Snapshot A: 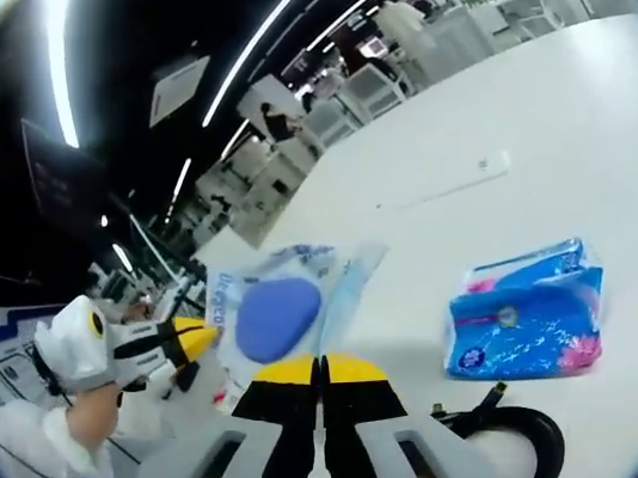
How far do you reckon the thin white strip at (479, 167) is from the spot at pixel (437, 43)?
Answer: Around 1238mm
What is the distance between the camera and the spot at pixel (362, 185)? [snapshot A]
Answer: Around 555mm
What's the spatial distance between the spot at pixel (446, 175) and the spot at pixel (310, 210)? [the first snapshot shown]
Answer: Around 425mm
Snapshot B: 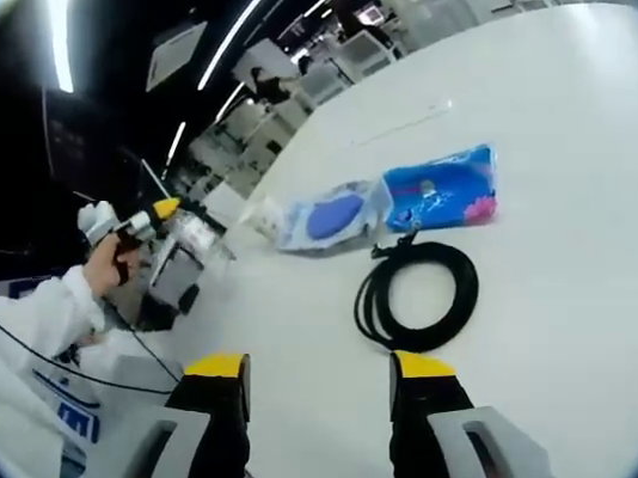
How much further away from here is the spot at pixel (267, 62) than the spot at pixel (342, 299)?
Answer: Around 3692mm
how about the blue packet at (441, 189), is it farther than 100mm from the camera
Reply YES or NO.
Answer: YES
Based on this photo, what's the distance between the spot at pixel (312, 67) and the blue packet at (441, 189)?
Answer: Around 3059mm
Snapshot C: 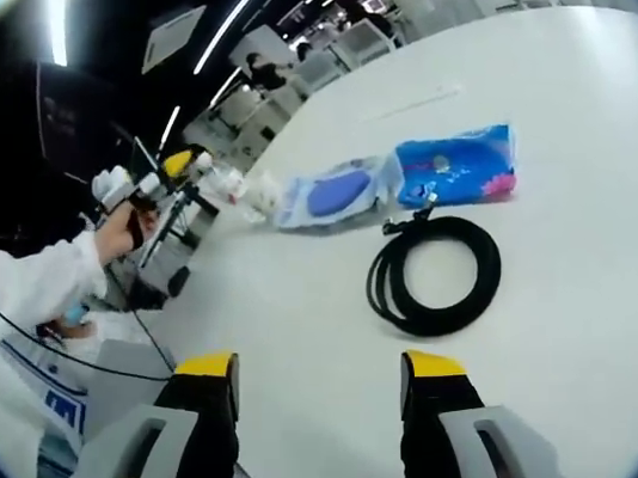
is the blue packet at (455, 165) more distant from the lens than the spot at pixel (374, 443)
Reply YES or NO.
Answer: YES
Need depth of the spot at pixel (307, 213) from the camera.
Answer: Around 373mm
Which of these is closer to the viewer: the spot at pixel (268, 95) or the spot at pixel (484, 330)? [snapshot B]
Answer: The spot at pixel (484, 330)
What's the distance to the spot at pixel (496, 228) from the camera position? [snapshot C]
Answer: Around 171mm
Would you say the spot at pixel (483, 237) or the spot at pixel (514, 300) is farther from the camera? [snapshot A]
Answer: The spot at pixel (483, 237)
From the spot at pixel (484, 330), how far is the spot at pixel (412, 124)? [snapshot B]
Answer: Around 365mm
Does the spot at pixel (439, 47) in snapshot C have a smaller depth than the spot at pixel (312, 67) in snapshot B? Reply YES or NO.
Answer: YES
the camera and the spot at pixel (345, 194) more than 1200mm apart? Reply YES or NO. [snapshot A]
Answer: NO
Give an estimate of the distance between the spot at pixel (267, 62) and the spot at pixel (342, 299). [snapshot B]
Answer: Around 5176mm
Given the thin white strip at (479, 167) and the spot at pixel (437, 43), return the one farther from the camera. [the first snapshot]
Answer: The spot at pixel (437, 43)
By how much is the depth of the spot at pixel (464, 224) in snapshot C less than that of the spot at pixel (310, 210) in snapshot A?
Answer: 525mm
